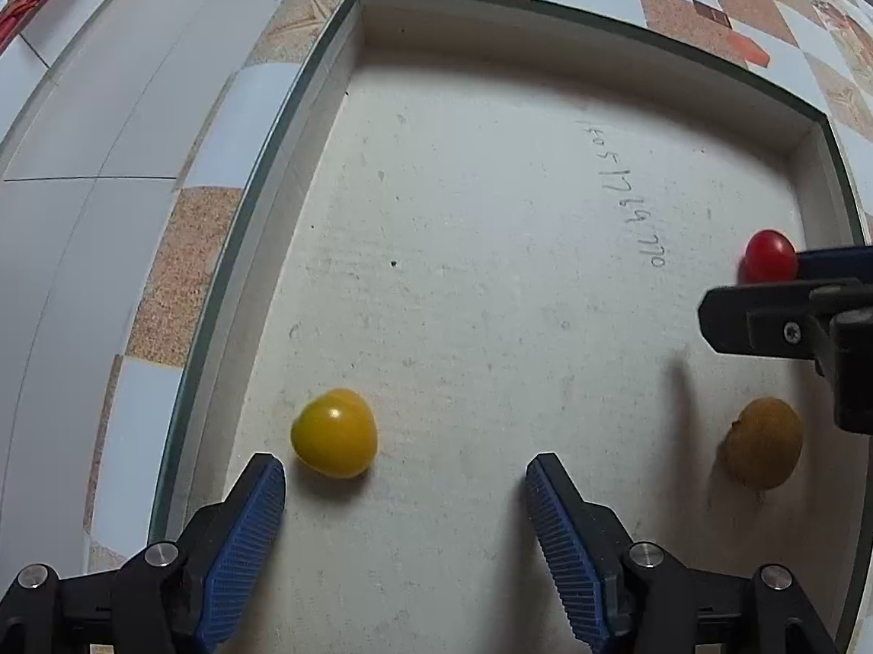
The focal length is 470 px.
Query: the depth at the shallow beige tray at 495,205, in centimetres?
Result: Roughly 14.8 centimetres from the viewpoint.
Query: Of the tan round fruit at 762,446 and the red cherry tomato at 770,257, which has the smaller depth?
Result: The tan round fruit, by the look of it.
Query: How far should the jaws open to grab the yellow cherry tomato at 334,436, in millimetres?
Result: I'd say 22 millimetres.
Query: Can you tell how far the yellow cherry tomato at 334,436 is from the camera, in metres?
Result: Depth: 0.114 metres.
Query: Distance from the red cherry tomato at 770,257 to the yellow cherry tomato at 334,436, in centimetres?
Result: 15.5 centimetres or so.
